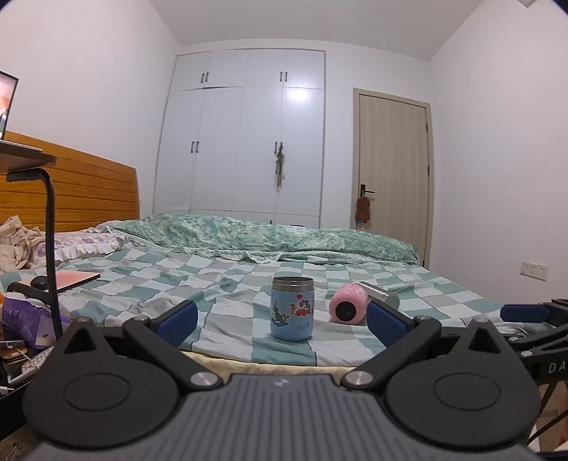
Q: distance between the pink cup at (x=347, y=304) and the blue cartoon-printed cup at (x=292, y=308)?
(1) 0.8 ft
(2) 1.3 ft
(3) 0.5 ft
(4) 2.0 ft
3
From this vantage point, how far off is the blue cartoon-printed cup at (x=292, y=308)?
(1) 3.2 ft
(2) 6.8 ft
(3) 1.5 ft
3
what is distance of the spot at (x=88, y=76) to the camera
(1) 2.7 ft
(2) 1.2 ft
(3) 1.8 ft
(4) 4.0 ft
4
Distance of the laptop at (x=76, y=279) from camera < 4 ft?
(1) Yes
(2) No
1
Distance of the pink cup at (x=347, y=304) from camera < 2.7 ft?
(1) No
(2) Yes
2
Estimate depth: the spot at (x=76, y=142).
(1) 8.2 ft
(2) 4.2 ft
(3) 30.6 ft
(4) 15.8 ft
2
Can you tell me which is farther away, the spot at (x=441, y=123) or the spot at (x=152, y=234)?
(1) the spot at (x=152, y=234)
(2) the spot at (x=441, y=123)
2
